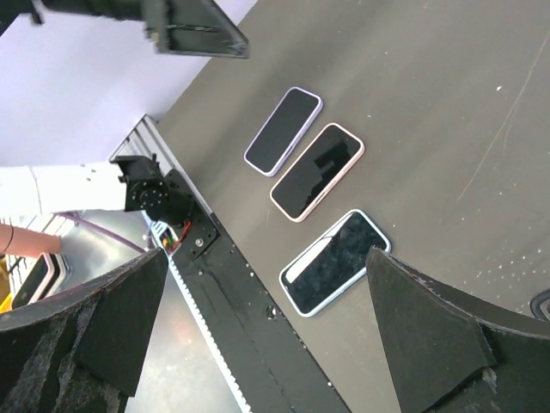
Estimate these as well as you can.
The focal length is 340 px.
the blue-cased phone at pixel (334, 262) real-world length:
154 mm
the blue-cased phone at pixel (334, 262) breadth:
78 mm
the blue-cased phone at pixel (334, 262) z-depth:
443 mm
